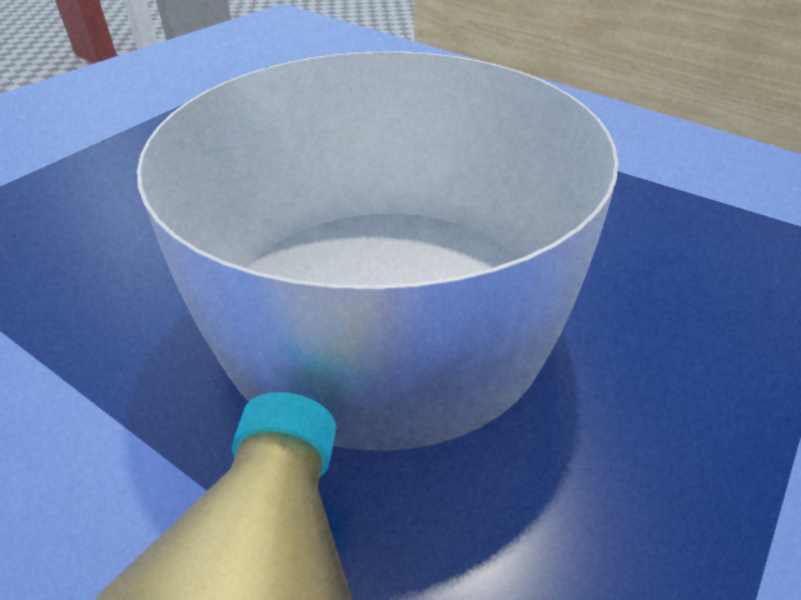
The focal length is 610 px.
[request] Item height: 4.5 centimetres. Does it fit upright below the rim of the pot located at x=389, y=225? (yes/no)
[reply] Yes
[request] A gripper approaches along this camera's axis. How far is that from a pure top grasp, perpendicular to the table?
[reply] Approximately 48°
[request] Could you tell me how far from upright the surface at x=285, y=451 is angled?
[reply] Approximately 68°
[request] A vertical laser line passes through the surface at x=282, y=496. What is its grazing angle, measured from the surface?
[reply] Approximately 54°
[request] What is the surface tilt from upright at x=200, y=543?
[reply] Approximately 63°
